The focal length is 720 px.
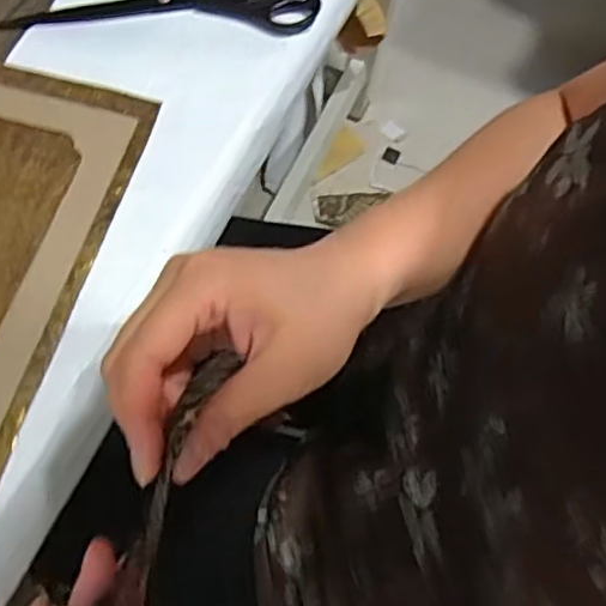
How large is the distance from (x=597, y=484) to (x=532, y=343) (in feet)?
0.22

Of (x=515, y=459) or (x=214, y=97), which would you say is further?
(x=214, y=97)

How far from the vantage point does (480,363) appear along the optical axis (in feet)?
1.13

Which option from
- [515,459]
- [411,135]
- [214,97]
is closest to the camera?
[515,459]

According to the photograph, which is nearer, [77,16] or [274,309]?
[274,309]

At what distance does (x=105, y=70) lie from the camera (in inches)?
19.00

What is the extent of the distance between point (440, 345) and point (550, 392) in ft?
0.29

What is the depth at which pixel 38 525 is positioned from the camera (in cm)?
38.7

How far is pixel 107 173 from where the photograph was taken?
447 mm

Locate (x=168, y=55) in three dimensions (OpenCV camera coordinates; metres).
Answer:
(-0.097, -0.179, 0.491)

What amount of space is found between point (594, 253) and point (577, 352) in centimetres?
3.8

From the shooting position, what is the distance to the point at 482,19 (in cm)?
152.3

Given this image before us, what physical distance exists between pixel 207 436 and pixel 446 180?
20.3 centimetres

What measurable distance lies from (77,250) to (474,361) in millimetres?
237

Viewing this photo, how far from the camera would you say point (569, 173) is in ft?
1.04

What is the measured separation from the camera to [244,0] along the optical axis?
51.4 centimetres

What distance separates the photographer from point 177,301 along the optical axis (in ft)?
0.92

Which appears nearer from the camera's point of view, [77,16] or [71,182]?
[71,182]

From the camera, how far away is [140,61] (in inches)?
19.14

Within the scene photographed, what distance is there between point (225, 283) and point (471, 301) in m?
0.14

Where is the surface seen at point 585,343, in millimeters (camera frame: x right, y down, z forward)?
(102, 12, 286)

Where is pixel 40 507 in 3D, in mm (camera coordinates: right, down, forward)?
(-138, 105, 385)

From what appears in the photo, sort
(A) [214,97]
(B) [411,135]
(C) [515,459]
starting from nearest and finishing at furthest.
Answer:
(C) [515,459] → (A) [214,97] → (B) [411,135]
